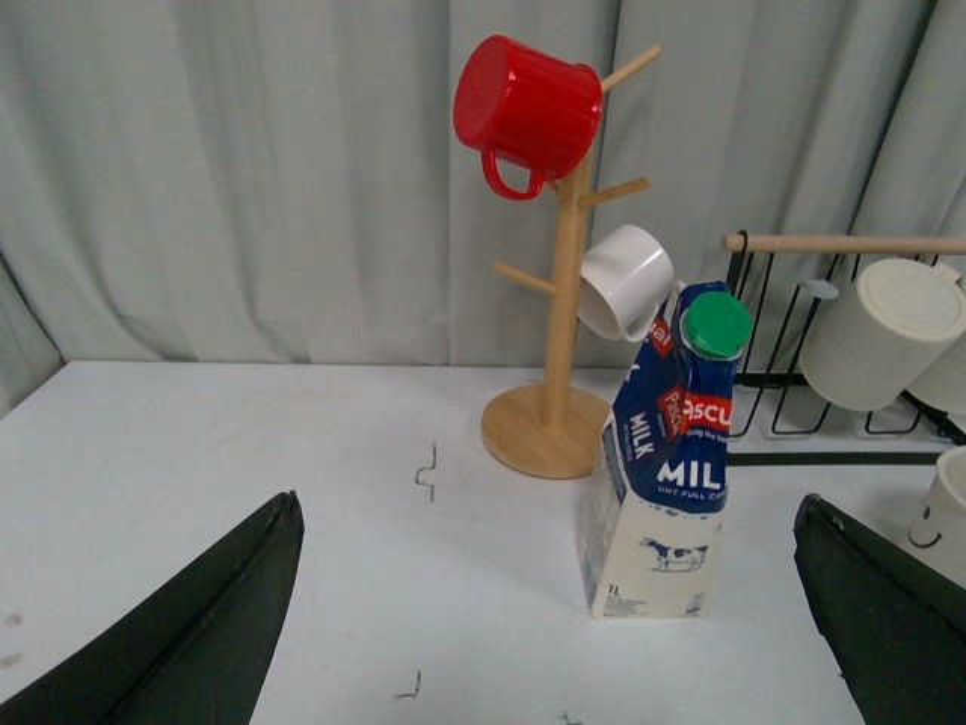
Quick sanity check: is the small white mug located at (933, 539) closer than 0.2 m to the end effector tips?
no

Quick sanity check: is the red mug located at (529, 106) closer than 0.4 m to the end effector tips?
yes

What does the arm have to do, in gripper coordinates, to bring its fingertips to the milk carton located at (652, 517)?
right: 0.078 m; down: 0.150 m; forward: 0.153 m

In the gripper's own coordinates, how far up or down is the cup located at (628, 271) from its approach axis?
down: 0.093 m

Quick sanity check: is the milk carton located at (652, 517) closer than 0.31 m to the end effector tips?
yes

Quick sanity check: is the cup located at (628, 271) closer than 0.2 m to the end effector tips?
no

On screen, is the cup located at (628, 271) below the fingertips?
no

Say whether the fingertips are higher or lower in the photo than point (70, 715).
higher

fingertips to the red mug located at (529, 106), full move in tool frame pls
right: 0.017 m; up: 0.029 m; forward: 0.291 m

